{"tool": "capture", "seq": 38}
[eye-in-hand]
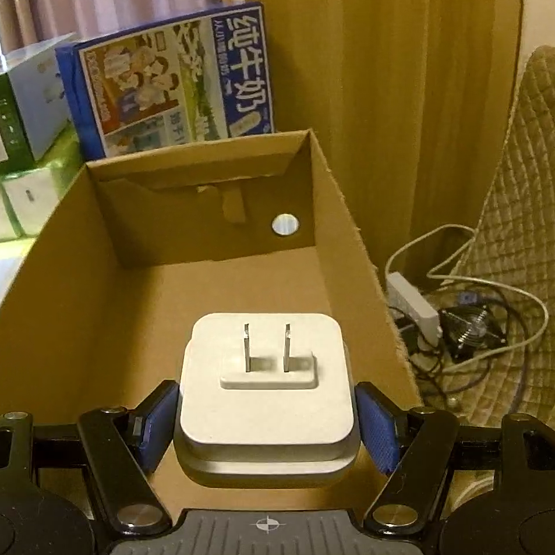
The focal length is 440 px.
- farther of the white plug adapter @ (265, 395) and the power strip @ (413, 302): the power strip
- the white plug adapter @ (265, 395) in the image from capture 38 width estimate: 5.0 cm
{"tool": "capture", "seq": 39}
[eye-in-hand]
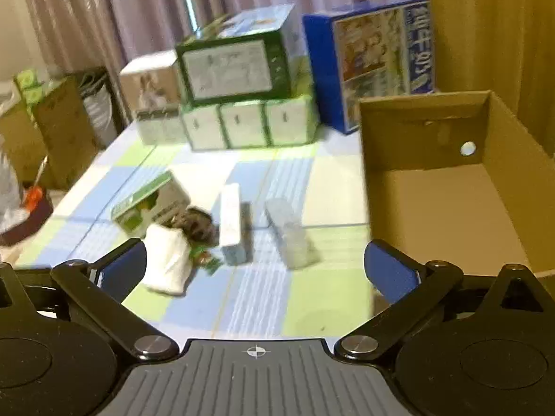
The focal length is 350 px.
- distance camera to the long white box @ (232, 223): 46.1 cm
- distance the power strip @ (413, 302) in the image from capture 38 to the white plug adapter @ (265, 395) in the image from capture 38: 64.3 cm
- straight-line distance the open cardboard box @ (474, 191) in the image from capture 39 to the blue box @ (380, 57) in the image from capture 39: 30.9 cm
